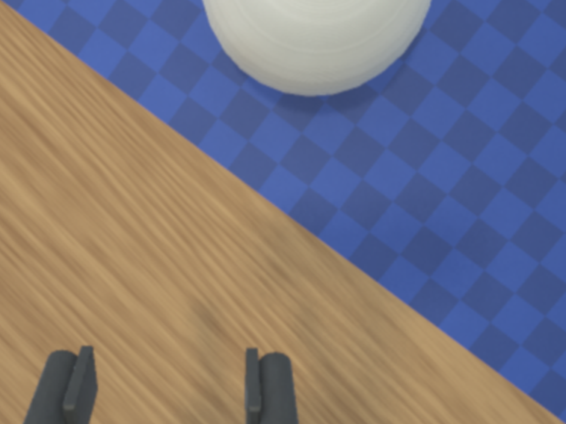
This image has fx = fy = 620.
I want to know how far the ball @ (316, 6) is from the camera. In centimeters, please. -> It's roughly 16.3 centimeters from the lens.
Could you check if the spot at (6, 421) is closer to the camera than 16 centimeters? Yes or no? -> No
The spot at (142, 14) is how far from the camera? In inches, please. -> 8.9 inches or so.
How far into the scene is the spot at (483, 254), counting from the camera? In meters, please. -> Looks like 0.237 meters.
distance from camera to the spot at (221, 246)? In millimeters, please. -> Somewhere near 236 millimeters.
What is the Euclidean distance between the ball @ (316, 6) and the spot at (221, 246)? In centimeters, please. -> Roughly 10.4 centimeters.
